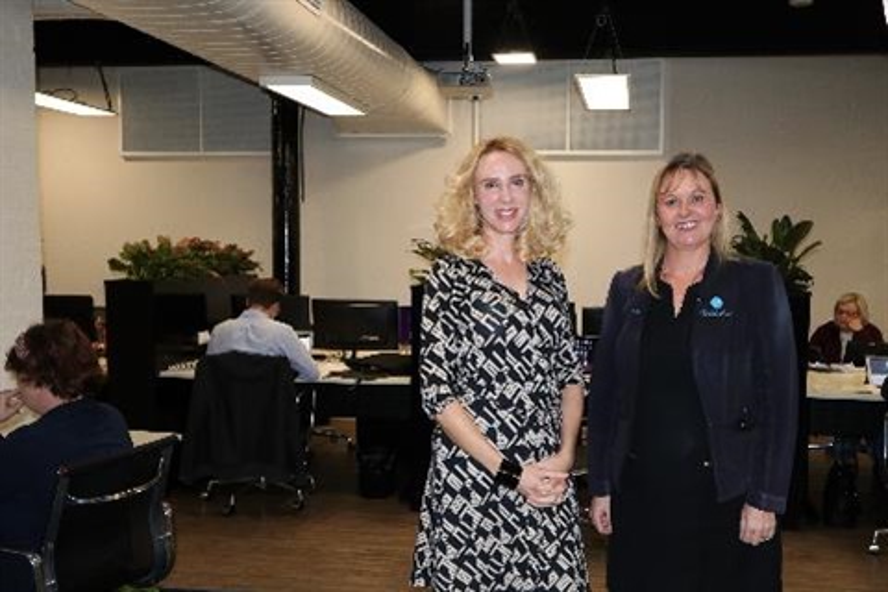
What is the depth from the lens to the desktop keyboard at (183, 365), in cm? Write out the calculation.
Opposite edges: (165, 369), (197, 364)
True size across the view ~ 20.7 cm
Size in pixels = sqrt((197 - 165)**2 + (369 - 364)**2) = 32 px
Focal length ~ 970 px
Distance from the camera = focal length * true size / size in pixels = 970 * 20.7 / 32 = 627.5 cm
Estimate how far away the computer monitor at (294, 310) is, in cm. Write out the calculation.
Opposite edges: (296, 295), (296, 331)
True size across the view ~ 26.7 cm
Size in pixels = 331 - 295 = 36 px
Distance from the camera = focal length * true size / size in pixels = 970 * 26.7 / 36 = 719.4 cm
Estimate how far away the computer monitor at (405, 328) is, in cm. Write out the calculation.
Opposite edges: (404, 305), (404, 345)
True size across the view ~ 28.2 cm
Size in pixels = 345 - 305 = 40 px
Distance from the camera = focal length * true size / size in pixels = 970 * 28.2 / 40 = 683.9 cm
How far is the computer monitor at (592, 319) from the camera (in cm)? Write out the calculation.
Opposite edges: (592, 306), (592, 336)
True size across the view ~ 21.9 cm
Size in pixels = 336 - 306 = 30 px
Distance from the camera = focal length * true size / size in pixels = 970 * 21.9 / 30 = 708.1 cm
